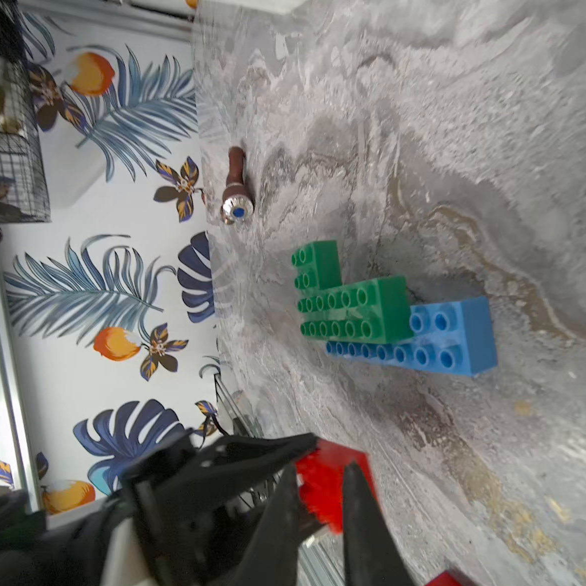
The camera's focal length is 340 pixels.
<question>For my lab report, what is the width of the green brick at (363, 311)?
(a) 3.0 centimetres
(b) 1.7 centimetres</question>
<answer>a</answer>
